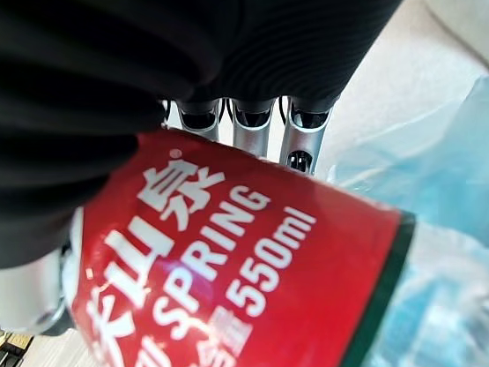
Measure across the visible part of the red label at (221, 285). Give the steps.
Real size ≈ 7.1 cm
Edge pixels: (81, 231), (351, 336)
Apparent size = √((351 − 81)² + (336 − 231)²) = 290 px
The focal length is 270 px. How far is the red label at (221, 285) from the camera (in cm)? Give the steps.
Distance = focal length × real size / apparent size = 270 × 7.1 / 290 = 6.6 cm
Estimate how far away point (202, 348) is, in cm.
6.0
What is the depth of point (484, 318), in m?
0.06
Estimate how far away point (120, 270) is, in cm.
6.8
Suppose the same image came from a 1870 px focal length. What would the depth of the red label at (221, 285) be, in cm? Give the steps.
Distance = focal length × real size / apparent size = 1870 × 7.1 / 290 = 45.8 cm
